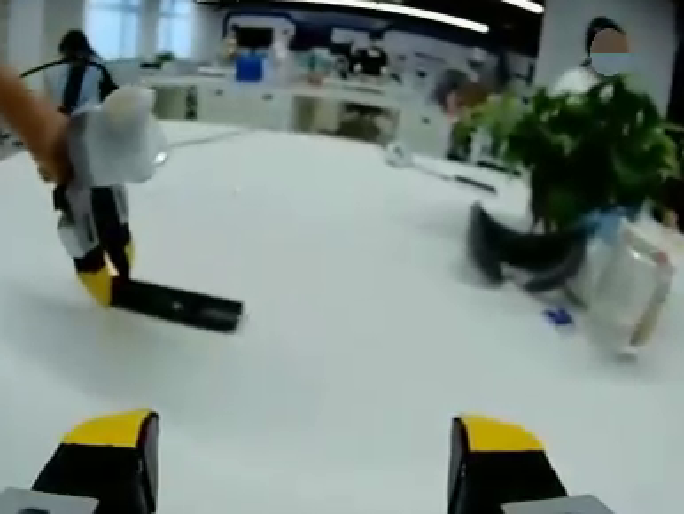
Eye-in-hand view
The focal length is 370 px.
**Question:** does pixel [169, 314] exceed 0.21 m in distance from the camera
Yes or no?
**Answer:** Yes.

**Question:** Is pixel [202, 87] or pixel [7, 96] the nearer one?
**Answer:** pixel [7, 96]

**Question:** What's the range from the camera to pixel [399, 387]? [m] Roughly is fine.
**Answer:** 0.30

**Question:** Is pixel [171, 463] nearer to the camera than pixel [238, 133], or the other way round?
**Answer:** pixel [171, 463]

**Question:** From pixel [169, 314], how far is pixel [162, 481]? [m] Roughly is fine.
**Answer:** 0.17

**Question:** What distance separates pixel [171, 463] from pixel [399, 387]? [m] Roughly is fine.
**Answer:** 0.19

